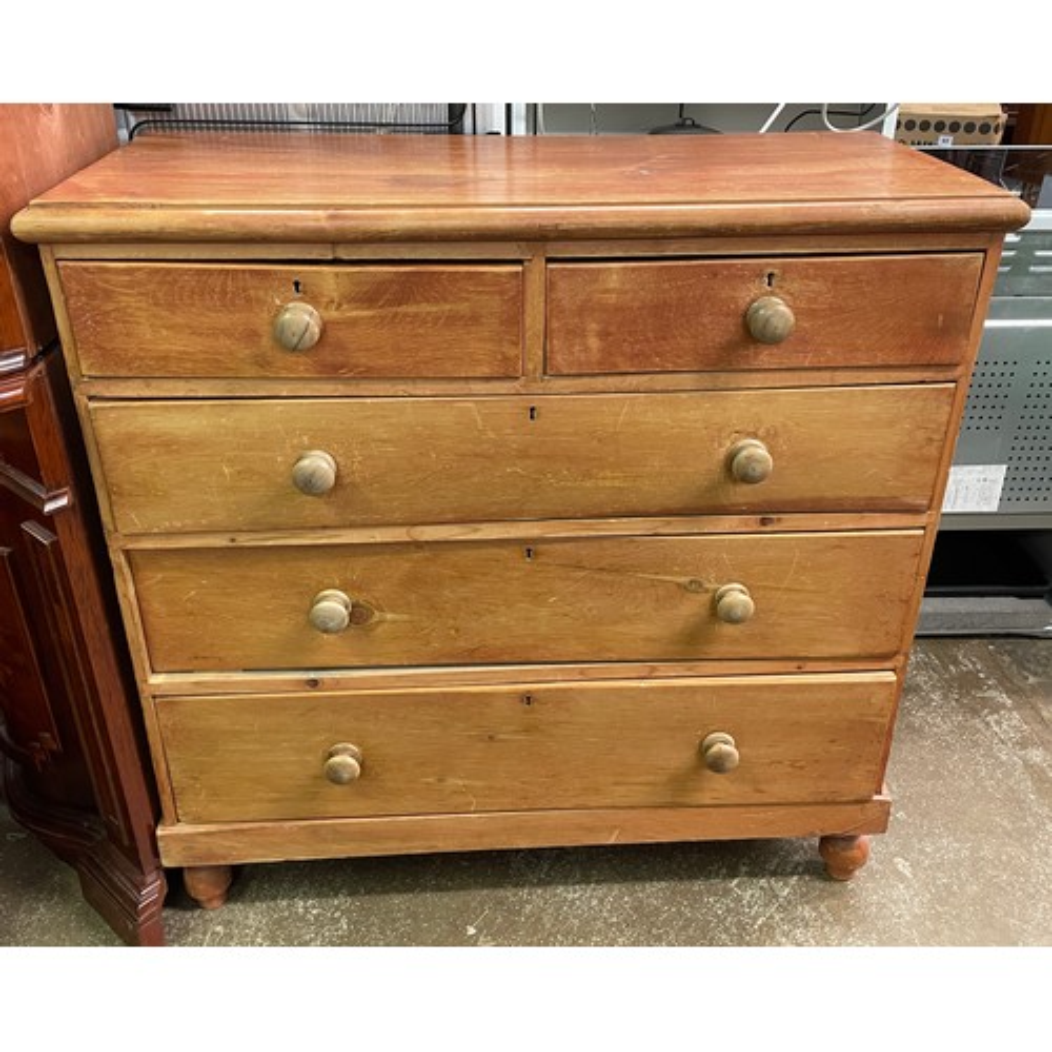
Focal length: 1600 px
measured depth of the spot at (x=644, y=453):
6.0 feet
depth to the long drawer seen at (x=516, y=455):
6.0 feet
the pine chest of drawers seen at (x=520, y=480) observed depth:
6.0 feet
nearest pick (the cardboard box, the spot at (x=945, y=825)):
the spot at (x=945, y=825)
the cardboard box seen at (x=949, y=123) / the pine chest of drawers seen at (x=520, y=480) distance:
4.0 feet
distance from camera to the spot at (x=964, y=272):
5.8 feet
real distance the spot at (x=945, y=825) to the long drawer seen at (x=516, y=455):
3.0 feet
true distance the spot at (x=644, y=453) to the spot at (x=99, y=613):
2.2 feet
